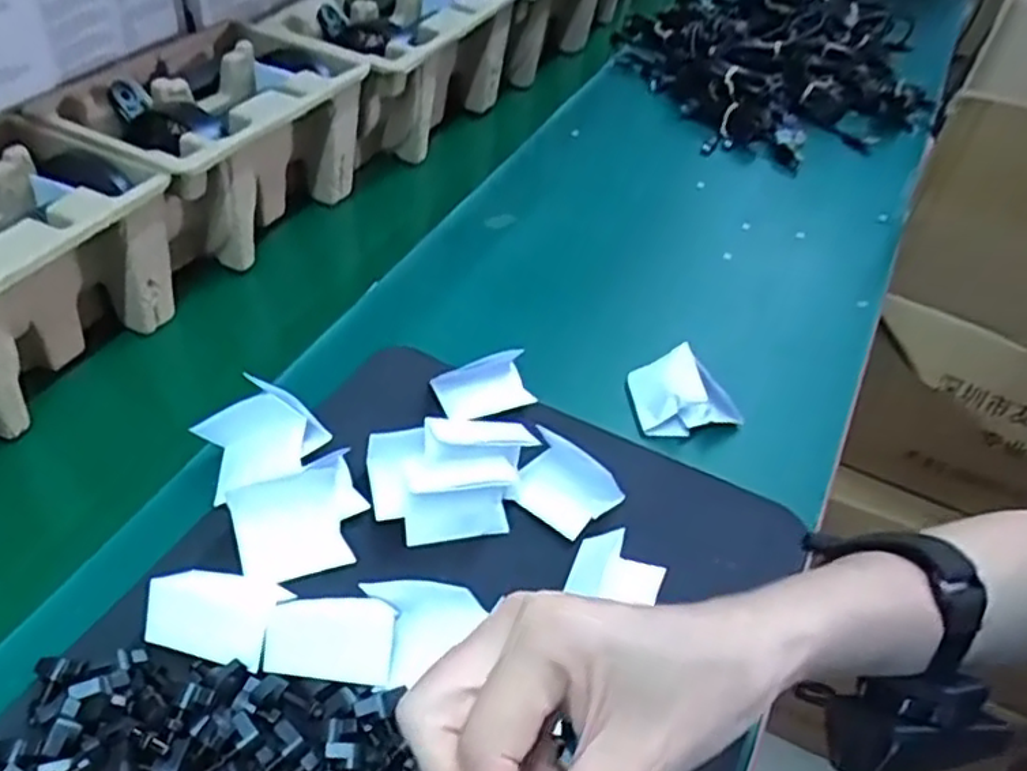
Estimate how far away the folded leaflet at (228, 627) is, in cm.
39.3
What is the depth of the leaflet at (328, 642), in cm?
38.7
